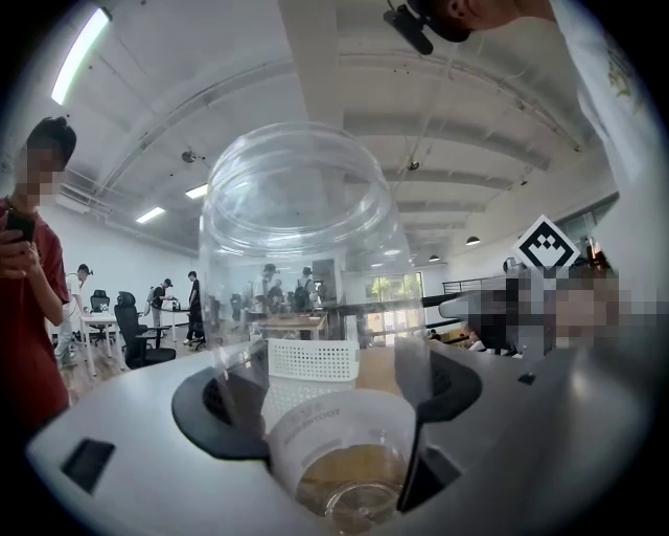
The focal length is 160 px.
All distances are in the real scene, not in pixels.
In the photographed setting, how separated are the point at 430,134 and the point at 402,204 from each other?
2721 millimetres

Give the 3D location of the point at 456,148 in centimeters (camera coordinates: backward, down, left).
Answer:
(-235.1, -245.8, -258.1)

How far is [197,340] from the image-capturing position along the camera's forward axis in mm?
2724

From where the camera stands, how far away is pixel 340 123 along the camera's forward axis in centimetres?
199.9

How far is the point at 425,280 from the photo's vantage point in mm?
6010

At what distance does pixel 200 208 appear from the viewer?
3485 millimetres

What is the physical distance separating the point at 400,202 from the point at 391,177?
4.559ft

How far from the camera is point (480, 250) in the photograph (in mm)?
4874

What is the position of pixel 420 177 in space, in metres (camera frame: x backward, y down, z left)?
(-3.399, -2.220, -2.212)

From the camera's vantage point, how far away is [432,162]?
9.641 ft

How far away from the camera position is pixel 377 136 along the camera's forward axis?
2.332m

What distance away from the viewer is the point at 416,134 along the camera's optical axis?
2.082m

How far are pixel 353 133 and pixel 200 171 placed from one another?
3093 millimetres

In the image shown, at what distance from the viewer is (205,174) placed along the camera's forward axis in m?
2.499

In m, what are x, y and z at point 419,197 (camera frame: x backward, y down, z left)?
(-4.288, -2.085, -2.656)

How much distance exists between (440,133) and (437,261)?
527.8cm
